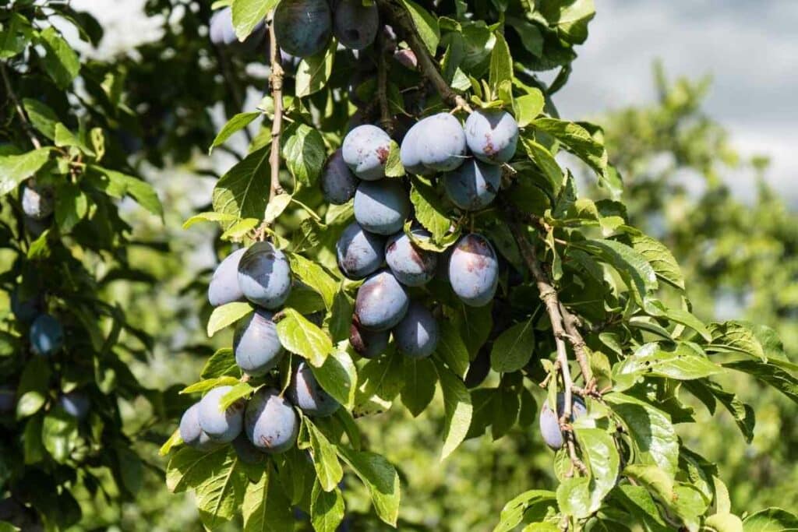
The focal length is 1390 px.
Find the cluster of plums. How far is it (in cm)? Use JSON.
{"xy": [255, 361], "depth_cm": 81.1}
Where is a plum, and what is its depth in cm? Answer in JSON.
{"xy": [474, 270], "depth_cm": 86.2}
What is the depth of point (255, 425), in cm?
82.6
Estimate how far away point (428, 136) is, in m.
0.831
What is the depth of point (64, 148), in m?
1.142
